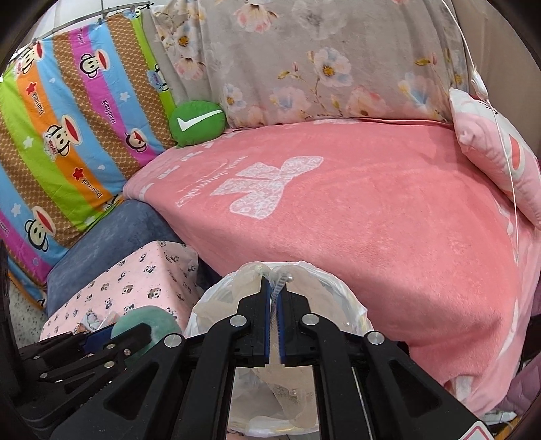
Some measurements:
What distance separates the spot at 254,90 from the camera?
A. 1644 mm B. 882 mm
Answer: B.
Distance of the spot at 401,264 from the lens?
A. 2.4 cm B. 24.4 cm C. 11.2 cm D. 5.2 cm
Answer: B.
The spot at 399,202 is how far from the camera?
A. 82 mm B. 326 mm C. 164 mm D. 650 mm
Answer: B.
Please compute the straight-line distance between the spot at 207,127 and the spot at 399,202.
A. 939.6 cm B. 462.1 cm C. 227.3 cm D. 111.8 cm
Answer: D.
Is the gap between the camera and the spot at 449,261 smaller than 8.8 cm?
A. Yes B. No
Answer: B.
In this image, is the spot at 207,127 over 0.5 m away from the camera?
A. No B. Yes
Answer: B.
